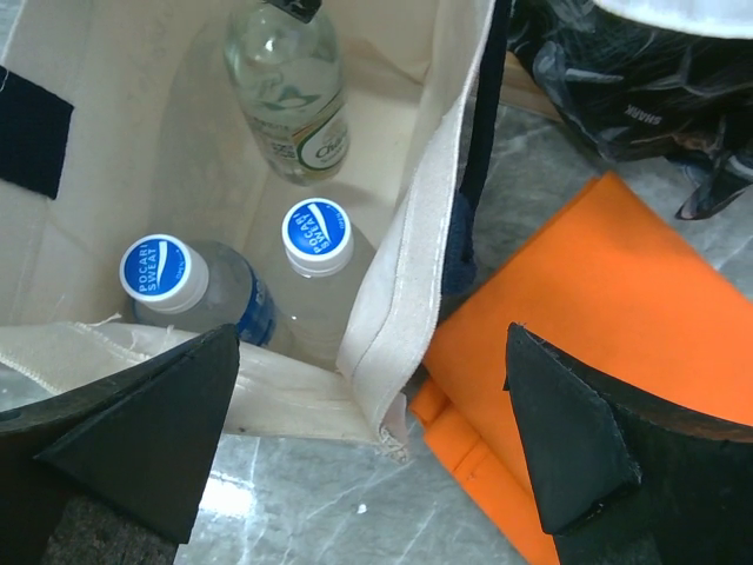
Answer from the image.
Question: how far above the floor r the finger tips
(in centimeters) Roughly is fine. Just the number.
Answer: 24

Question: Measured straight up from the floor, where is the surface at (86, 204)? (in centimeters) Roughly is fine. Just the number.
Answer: 21

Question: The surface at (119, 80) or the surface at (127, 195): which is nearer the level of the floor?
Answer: surface at (127, 195)

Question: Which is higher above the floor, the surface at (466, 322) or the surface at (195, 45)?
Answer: surface at (195, 45)

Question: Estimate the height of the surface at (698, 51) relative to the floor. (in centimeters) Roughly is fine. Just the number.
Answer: 17

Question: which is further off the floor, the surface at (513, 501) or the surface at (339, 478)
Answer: surface at (513, 501)

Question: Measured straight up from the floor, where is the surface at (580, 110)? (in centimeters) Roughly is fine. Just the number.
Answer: 8

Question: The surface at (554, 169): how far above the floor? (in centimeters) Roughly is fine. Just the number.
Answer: 0

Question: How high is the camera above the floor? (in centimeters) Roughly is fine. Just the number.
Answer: 39

